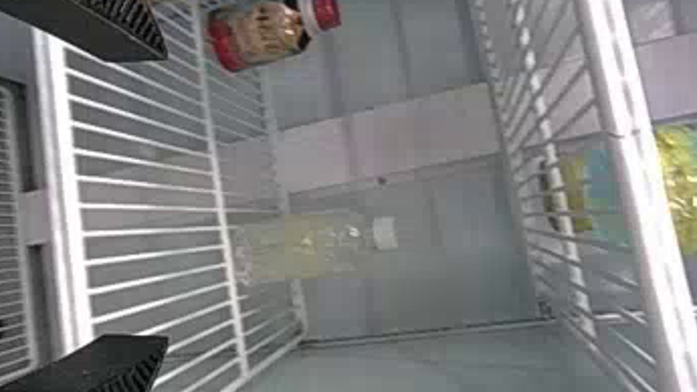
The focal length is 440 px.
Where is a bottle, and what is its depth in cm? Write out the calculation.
Location: (263, 31)
Edge pixels: (215, 46), (338, 5)
Span in pixels = √((338 - 215)² + (46 - 5)²) = 130 px
Real span ≈ 12.6 cm
Distance = focal length × real span / span in pixels = 440 × 12.6 / 130 = 42.6 cm
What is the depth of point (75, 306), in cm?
24.0
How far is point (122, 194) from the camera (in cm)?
63.3
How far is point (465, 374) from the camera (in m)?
0.35
